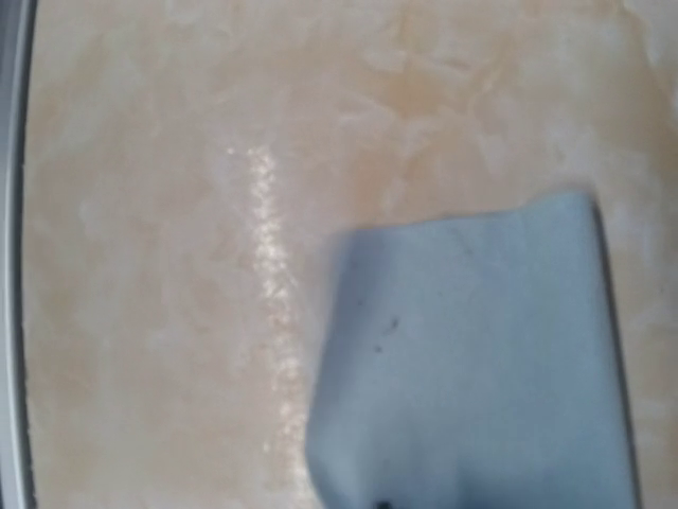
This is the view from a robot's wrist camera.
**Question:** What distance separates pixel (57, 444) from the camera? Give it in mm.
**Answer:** approx. 141 millimeters

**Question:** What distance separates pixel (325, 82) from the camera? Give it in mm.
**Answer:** approx. 138 millimeters

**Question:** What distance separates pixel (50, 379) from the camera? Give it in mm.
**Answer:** approx. 146 millimeters

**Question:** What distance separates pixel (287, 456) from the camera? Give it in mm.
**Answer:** approx. 123 millimeters

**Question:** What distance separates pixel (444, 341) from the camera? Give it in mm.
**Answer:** approx. 118 millimeters

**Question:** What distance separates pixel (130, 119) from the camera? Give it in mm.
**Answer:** approx. 154 millimeters

